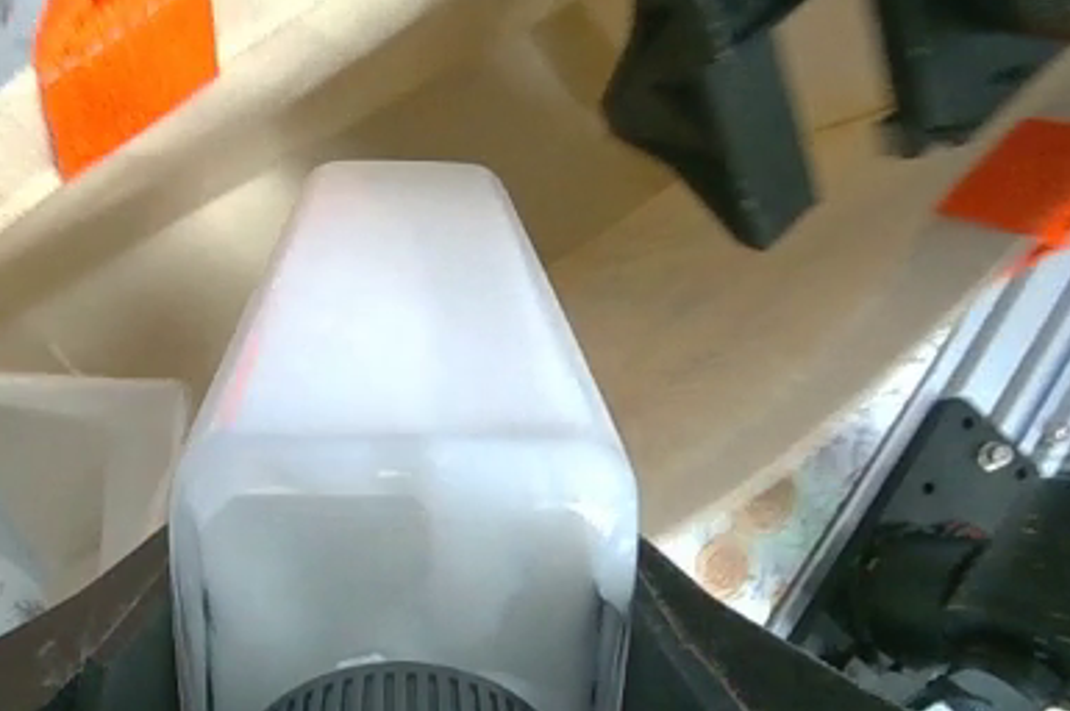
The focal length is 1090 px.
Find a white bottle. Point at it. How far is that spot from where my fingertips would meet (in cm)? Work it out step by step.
Where the fingertips would meet: pixel (394, 528), depth: about 14.9 cm
White bottle: pixel (404, 517), depth: about 10.0 cm
Ahead = object depth - fingertip depth = 10.0 - 14.9 = -4.9 cm
Right of the fingertips: about 0.2 cm
Down from the fingertips: about -0.7 cm
Total distance = sqrt(ahead^2 + right^2 + down^2) = sqrt((-4.9)^2 + 0.2^2 + (-0.7)^2) = 5.0 cm
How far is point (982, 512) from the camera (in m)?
0.527
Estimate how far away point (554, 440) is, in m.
0.104
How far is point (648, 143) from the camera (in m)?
0.288
